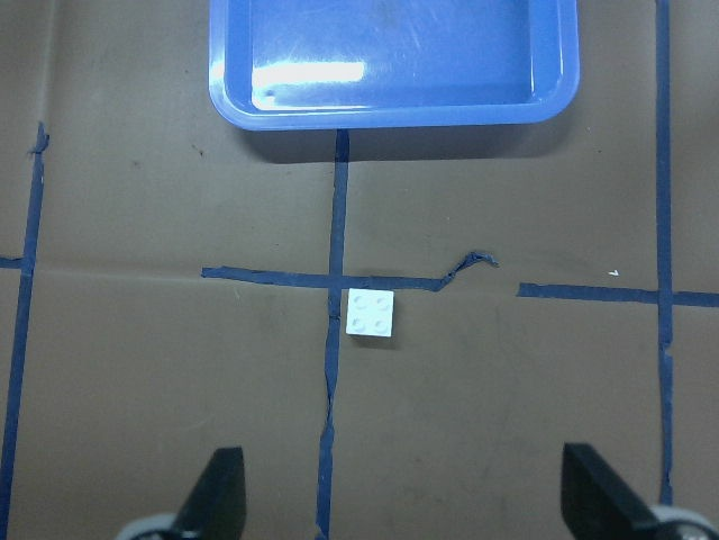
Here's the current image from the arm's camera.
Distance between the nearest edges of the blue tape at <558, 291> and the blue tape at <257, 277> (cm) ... 2
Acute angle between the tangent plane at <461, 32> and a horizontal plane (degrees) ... 0
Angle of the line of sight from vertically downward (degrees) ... 6
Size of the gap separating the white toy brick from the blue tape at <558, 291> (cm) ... 9
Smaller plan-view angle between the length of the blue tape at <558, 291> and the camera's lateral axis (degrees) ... 4
